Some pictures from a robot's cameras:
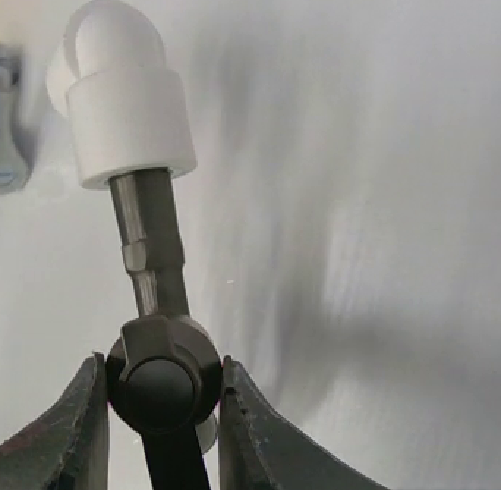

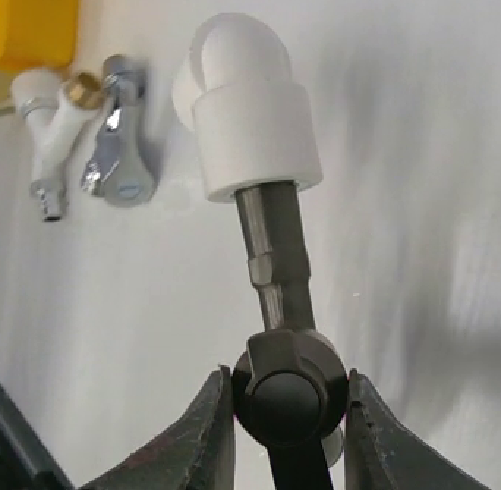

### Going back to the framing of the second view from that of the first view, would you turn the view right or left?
Left.

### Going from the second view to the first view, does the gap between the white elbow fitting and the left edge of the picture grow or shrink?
Shrink.

